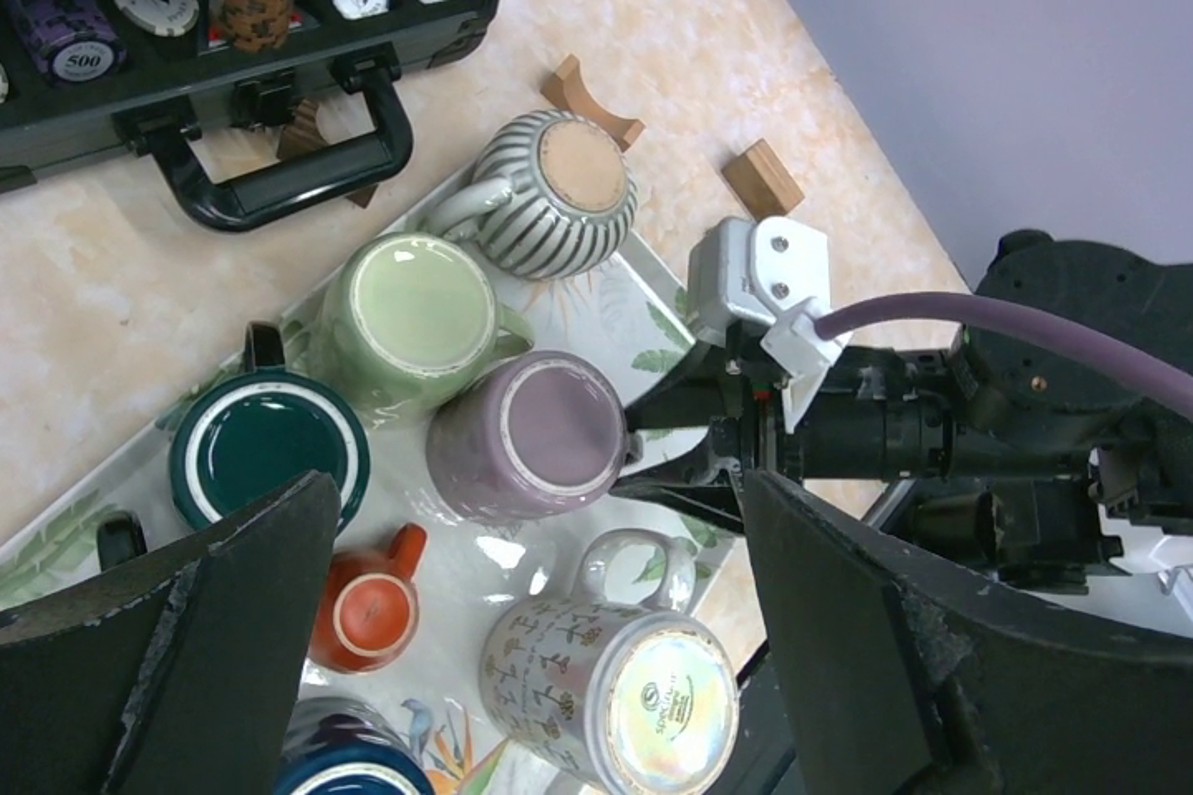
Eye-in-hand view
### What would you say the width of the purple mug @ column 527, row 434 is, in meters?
Close to 0.077 meters.

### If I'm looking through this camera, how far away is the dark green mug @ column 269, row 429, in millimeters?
It's about 305 millimeters away.

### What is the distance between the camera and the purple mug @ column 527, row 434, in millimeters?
About 346 millimeters from the camera.

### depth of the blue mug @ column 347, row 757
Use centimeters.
Looks like 28.9 centimeters.

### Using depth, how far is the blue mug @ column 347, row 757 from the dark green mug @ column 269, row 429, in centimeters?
approx 13.9 centimeters

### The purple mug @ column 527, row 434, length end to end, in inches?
4.4 inches, roughly.

